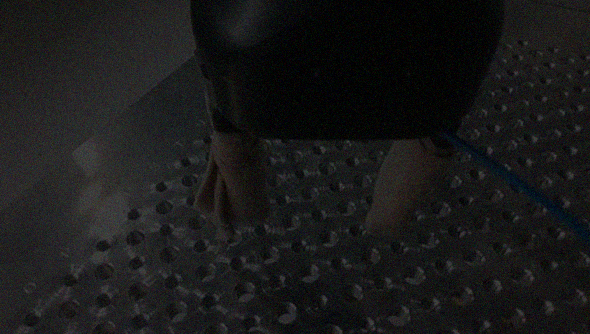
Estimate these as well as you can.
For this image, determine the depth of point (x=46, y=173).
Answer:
About 22.9 centimeters
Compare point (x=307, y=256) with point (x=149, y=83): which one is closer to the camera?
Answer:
Point (x=307, y=256)
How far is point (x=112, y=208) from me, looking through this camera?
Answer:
About 21.1 centimeters
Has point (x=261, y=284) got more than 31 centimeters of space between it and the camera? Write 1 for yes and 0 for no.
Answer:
0
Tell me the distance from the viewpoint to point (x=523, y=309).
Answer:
About 17.0 centimeters
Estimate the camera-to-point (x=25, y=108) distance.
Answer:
About 26.7 centimeters
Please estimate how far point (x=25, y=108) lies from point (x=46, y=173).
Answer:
About 6.6 centimeters
